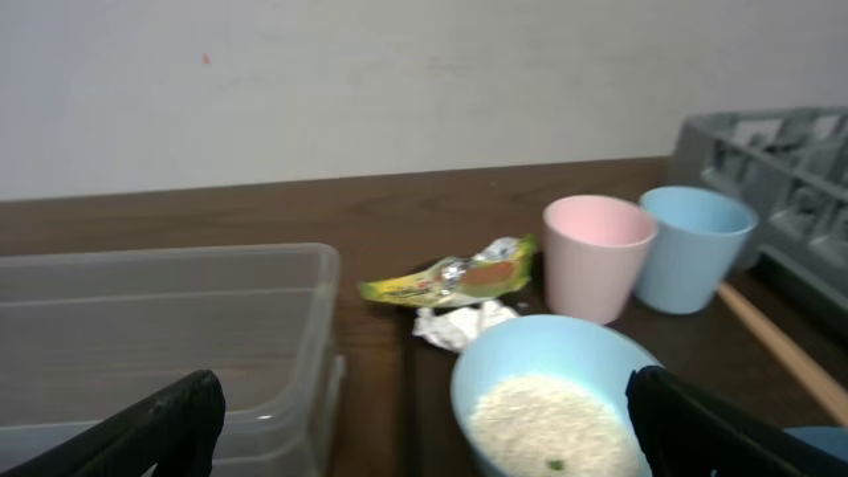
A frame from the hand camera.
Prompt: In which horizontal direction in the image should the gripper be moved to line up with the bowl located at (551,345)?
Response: right

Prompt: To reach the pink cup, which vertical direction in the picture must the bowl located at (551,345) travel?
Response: up

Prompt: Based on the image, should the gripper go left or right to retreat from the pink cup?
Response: left

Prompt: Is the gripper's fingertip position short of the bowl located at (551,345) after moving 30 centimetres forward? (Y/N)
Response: N

